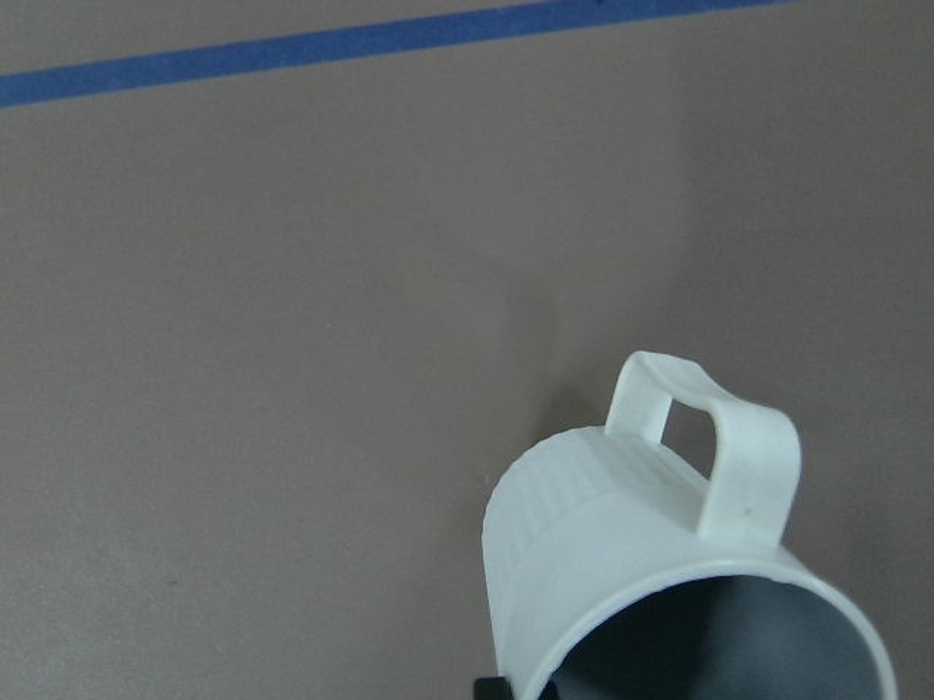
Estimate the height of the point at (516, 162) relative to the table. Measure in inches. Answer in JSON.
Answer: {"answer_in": 0.0}
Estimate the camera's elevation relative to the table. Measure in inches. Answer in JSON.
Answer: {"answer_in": 9.4}
